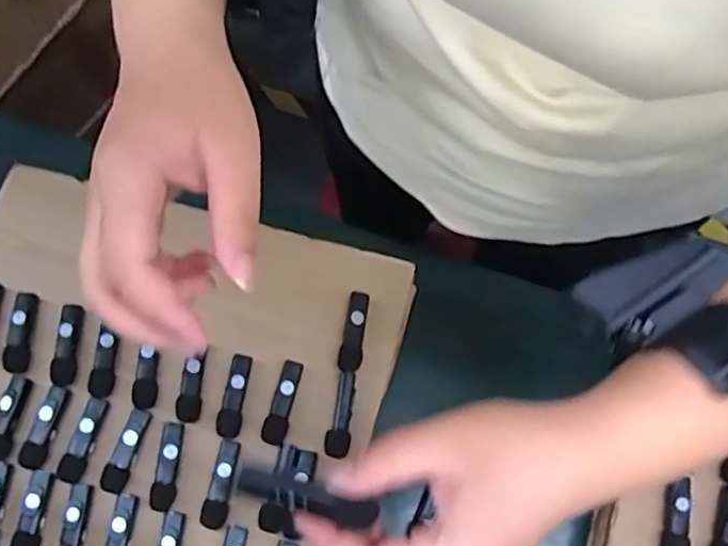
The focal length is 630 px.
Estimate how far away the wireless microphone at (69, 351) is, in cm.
48.9
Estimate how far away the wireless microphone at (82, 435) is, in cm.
47.2
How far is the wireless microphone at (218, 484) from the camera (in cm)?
46.5
